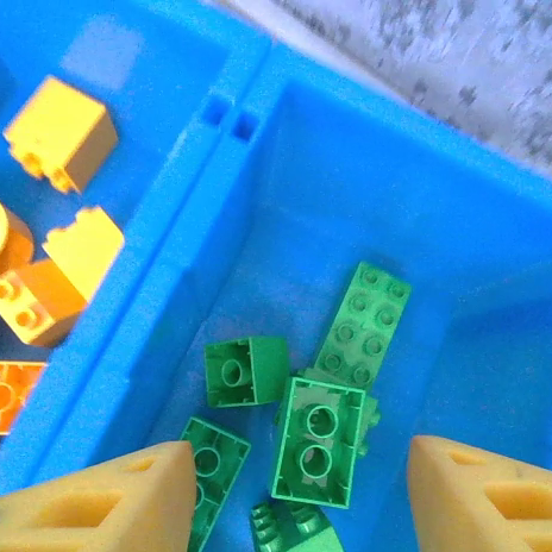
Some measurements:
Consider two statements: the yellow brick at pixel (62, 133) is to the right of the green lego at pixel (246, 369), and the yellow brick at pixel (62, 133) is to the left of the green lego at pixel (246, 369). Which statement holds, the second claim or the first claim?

the second claim

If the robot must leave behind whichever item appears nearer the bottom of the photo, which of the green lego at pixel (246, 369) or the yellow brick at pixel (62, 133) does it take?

the yellow brick

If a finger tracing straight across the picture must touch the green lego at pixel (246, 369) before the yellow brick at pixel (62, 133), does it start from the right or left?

right

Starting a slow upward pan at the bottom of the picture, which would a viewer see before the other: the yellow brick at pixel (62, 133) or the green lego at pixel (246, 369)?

the green lego

